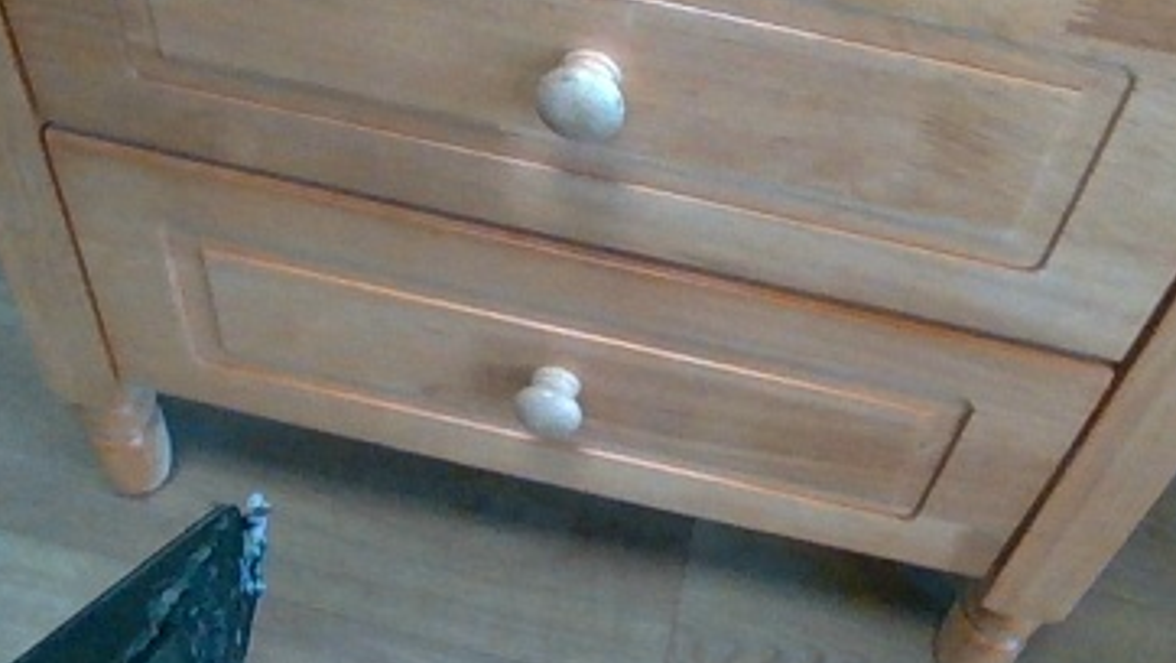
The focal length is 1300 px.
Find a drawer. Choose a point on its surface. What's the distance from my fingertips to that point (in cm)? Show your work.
Where the fingertips would meet: pixel (760, 540), depth ~ 10.0 cm
Drawer: pixel (261, 297), depth ~ 48.6 cm
Forward = object depth - fingertip depth = 48.6 - 10.0 = 38.6 cm
Right of the fingertips ~ -15.7 cm
Down from the fingertips ~ -0.5 cm
Straight-line distance = sqrt(forward**2 + right**2 + down**2) = sqrt(38.6**2 + (-15.7)**2 + (-0.5)**2) = 41.7 cm
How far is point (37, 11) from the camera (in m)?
0.401
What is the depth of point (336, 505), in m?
0.647
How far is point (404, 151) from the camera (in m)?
0.413
